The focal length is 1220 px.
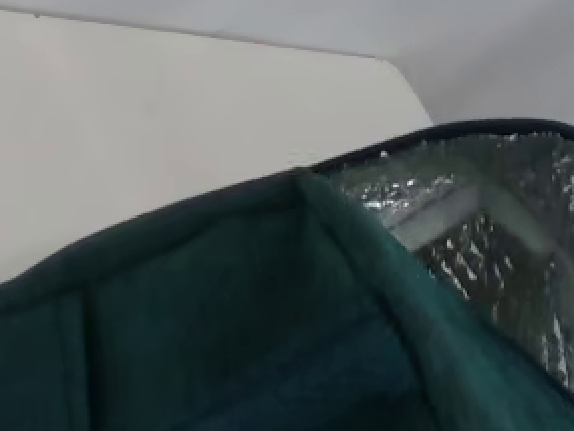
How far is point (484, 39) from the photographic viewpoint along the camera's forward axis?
0.914 m

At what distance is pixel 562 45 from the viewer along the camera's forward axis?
3.448 ft

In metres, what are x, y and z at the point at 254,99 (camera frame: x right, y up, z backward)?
(-0.017, 0.062, -0.659)

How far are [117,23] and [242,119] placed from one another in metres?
0.087

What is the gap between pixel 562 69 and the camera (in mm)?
1132

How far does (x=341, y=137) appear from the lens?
0.722 metres

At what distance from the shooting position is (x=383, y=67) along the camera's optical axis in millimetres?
839

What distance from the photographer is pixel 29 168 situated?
0.472 meters

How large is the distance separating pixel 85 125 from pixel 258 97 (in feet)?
0.532

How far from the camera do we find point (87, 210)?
485 millimetres

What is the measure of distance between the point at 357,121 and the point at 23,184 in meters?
0.327

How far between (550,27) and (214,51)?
0.410m

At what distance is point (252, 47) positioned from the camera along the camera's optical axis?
69.3 cm

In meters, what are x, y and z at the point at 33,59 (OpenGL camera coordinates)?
(-0.107, 0.066, -0.515)

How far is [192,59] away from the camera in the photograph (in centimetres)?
62.9

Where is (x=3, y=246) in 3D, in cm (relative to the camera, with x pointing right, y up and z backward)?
(-10.1, -1.1, -43.4)
